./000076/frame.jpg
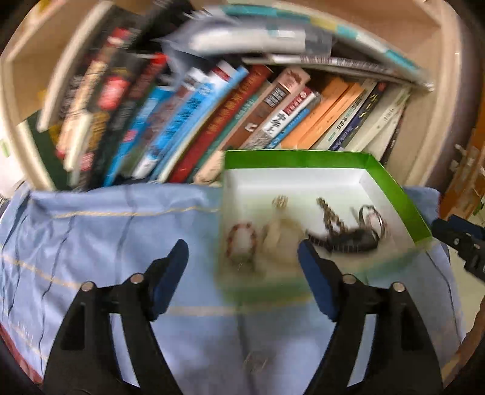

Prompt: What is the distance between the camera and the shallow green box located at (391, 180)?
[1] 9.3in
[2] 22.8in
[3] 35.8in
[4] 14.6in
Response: [1] 9.3in

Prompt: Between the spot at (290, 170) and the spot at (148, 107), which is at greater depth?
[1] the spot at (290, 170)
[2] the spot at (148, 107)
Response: [1] the spot at (290, 170)

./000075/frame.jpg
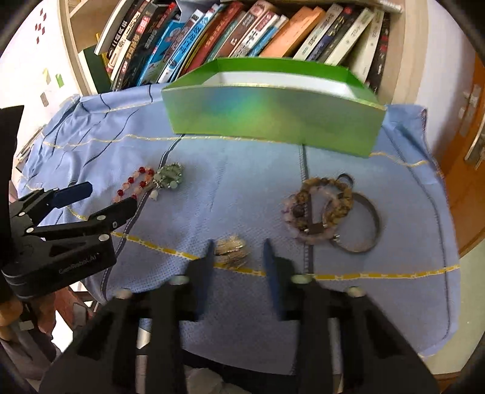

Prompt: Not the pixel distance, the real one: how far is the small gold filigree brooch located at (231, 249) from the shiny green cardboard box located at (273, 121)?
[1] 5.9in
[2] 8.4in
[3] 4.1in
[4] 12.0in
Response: [1] 5.9in

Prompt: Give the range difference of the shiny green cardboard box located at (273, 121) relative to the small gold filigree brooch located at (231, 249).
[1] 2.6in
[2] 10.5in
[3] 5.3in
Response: [1] 2.6in

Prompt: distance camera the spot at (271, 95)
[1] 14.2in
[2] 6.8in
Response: [2] 6.8in

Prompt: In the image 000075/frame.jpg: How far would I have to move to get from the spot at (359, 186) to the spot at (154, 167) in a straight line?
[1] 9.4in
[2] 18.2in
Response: [1] 9.4in

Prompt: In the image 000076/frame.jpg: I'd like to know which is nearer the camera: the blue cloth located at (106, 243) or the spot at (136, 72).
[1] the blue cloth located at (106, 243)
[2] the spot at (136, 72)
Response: [2] the spot at (136, 72)

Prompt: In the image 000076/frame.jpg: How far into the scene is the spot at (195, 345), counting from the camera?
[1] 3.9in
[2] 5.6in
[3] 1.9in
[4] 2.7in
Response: [2] 5.6in

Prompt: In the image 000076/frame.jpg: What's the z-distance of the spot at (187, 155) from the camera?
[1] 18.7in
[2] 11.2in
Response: [2] 11.2in

